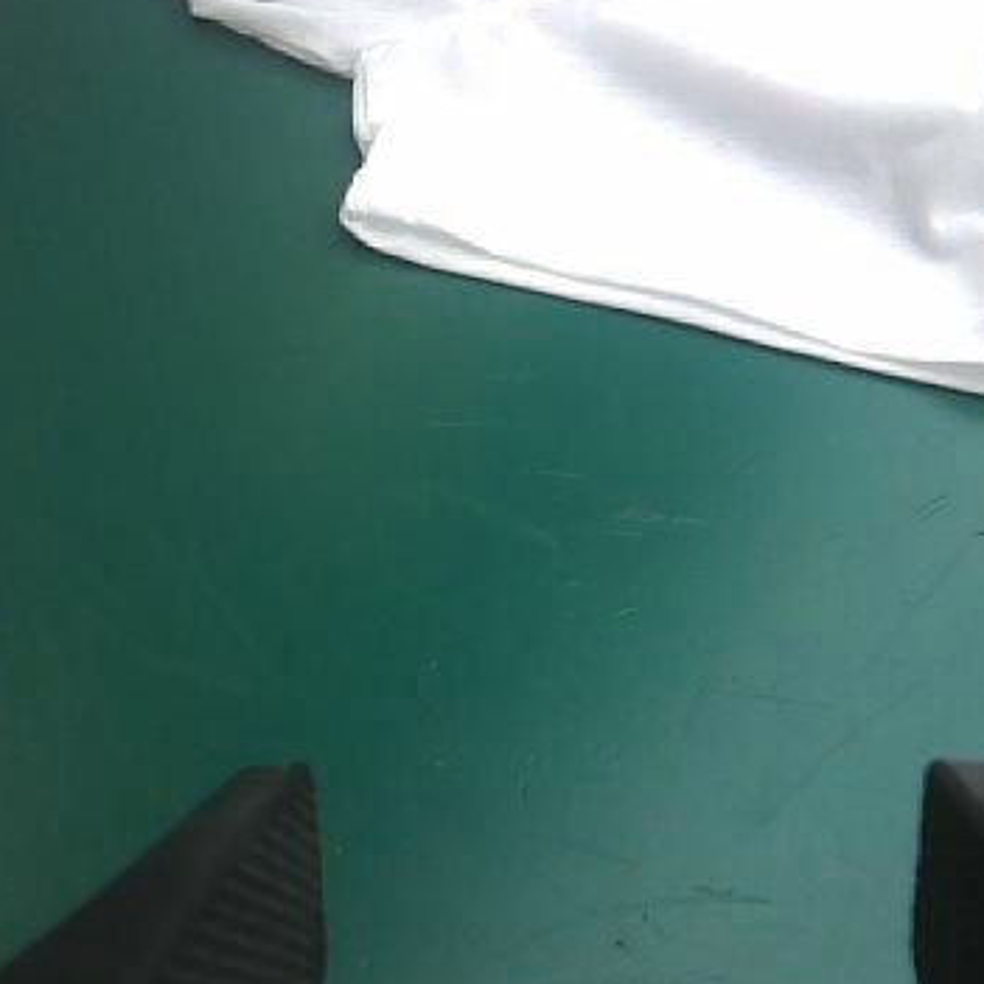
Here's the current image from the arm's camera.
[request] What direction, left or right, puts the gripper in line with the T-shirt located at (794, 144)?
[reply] right
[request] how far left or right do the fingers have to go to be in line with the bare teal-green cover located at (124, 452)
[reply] 11.2 centimeters left
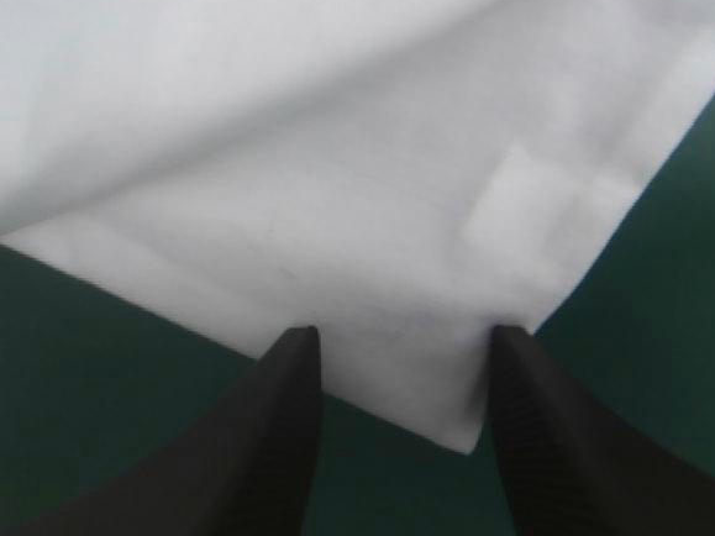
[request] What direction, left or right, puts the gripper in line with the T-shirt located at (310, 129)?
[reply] left
